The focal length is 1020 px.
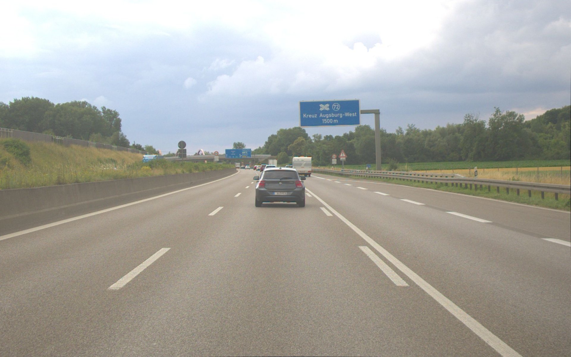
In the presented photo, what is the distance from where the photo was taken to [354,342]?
28.6 ft

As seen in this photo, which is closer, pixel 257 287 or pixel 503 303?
pixel 503 303

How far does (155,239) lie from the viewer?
20117 millimetres

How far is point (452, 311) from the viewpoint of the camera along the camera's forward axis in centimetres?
1052

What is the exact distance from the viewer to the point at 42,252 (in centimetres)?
1754

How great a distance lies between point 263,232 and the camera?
22.3 meters

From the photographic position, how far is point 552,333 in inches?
359

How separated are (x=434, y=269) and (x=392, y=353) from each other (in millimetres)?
6494

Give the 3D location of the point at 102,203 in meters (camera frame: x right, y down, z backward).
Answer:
(-6.16, 0.96, -34.67)

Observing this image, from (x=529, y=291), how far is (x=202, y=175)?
218 feet

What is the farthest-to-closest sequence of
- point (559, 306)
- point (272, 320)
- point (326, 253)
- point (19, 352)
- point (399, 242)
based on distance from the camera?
point (399, 242)
point (326, 253)
point (559, 306)
point (272, 320)
point (19, 352)

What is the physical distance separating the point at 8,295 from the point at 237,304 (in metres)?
2.75

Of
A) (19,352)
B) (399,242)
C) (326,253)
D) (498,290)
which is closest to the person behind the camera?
(19,352)

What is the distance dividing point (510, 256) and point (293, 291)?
230 inches

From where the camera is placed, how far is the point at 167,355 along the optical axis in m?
8.13

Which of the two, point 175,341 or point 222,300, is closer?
point 175,341

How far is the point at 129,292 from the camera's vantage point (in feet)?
39.6

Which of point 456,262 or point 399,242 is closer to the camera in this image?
point 456,262

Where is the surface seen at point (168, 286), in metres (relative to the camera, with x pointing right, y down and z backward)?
(-1.42, 1.37, -12.58)

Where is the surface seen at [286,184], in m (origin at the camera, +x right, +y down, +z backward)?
(0.11, 0.34, -34.18)

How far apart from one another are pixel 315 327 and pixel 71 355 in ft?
8.12

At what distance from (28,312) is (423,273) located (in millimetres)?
5877

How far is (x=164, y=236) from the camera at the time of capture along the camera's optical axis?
2103 centimetres
